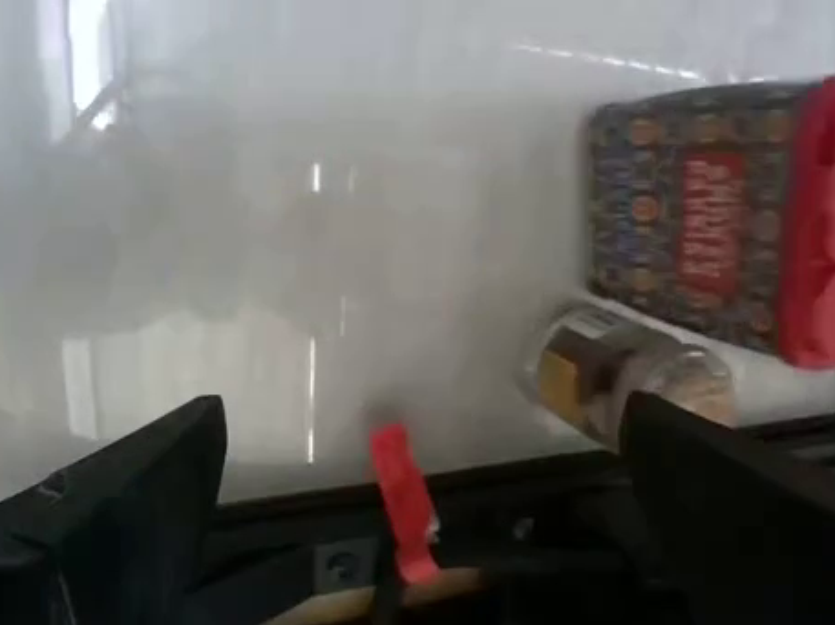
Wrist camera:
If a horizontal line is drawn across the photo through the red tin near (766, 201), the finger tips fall below it.
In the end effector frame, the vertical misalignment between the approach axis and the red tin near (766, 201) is 1.4in up.
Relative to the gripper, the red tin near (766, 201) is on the right.
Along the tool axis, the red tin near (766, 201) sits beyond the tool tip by 1.7in.
